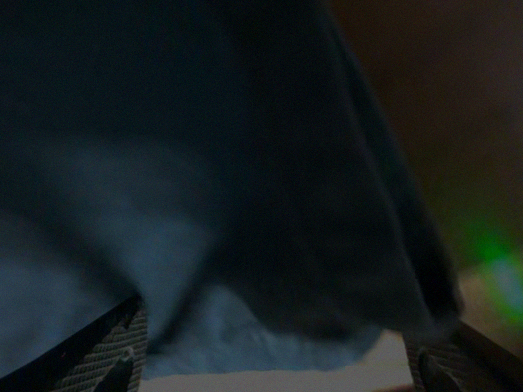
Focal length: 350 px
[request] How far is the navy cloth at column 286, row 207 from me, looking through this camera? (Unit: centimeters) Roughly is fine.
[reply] approximately 7 cm
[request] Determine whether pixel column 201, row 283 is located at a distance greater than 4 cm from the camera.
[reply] yes
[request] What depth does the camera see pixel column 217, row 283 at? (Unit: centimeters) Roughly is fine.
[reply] approximately 9 cm
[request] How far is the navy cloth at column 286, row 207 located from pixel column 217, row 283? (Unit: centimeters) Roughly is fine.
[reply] approximately 3 cm
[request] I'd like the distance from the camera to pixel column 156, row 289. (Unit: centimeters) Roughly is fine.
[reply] approximately 9 cm
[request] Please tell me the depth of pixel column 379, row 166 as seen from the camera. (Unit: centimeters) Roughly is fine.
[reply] approximately 6 cm
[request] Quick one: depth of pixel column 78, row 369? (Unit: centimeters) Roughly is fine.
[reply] approximately 6 cm
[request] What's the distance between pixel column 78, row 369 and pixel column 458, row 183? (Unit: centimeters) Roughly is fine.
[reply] approximately 8 cm
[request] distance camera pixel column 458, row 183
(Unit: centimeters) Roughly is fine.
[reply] approximately 6 cm
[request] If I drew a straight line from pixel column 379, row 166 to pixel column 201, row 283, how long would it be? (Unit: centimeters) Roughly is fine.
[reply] approximately 5 cm
